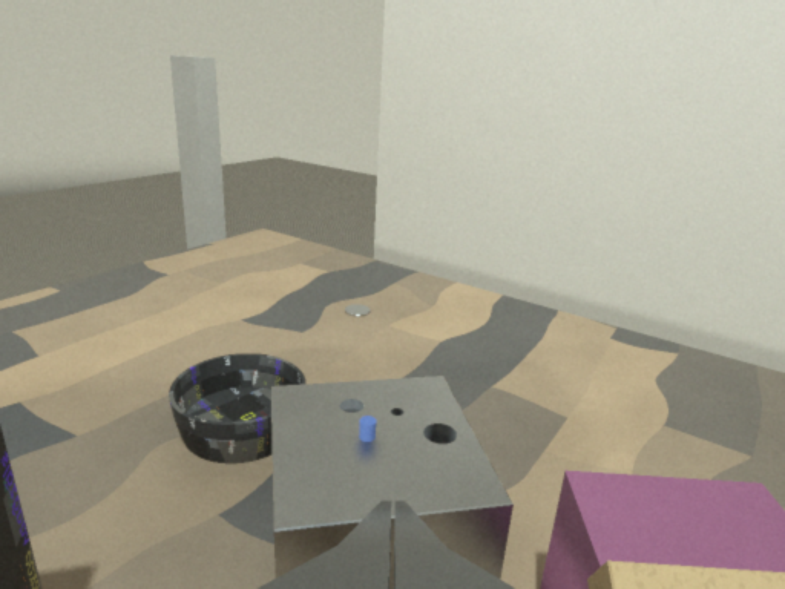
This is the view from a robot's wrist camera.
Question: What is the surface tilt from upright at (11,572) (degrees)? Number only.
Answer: 0

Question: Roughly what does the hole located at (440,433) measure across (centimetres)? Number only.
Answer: 1.3

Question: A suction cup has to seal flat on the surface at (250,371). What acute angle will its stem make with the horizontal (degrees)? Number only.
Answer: 8

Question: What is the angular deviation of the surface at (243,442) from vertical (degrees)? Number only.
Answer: 9

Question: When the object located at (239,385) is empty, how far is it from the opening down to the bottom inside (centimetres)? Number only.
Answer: 1.9

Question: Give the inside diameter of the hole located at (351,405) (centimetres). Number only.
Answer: 1.0

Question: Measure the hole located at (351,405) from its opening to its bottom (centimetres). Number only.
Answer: 0.5

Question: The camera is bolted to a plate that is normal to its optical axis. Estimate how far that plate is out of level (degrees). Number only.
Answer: 67

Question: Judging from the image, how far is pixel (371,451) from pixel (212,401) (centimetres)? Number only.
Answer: 13.2

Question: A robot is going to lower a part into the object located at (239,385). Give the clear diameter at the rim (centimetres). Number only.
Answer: 6.2

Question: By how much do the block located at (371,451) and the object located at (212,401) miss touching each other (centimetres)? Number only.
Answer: 1.2

